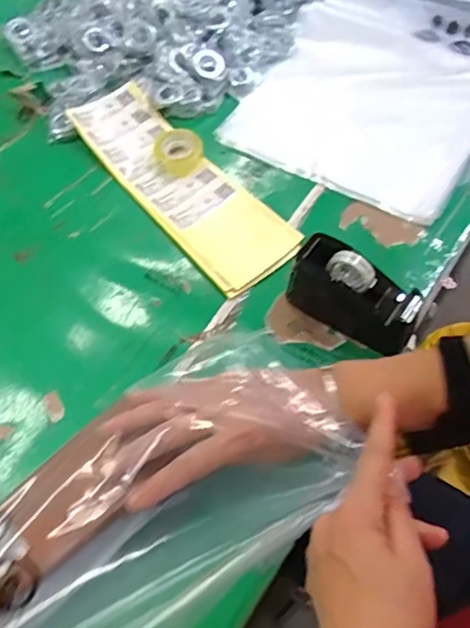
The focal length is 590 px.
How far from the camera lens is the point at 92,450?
430 millimetres

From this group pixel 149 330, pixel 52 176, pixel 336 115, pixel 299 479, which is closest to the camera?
pixel 299 479

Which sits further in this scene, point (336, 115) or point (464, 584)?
point (336, 115)

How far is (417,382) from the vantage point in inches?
15.61

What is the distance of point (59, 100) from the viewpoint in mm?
677

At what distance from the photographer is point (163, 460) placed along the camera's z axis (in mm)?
408

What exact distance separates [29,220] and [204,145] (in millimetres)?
196

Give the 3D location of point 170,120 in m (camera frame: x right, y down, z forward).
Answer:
(-0.071, -0.213, 0.655)

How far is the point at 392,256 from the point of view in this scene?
567mm

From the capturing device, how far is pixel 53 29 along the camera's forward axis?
0.71 m

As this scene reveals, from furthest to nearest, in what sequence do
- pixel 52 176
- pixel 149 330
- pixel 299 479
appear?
pixel 52 176 > pixel 149 330 > pixel 299 479

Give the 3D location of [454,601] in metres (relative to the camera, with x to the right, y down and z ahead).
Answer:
(0.167, 0.219, 0.444)

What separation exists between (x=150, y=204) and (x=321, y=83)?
0.27 meters

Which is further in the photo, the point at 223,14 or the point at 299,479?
the point at 223,14

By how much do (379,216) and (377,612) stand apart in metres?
0.38

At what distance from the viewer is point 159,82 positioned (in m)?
0.67

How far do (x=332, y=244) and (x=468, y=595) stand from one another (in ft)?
0.97

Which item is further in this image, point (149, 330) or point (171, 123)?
point (171, 123)

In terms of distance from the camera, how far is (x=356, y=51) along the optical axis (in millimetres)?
686

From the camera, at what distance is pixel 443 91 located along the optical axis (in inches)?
25.75

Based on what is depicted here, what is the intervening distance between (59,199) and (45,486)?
1.023 ft

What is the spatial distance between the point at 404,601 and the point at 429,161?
510 mm

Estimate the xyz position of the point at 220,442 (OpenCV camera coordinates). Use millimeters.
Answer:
(-10, 89, 406)
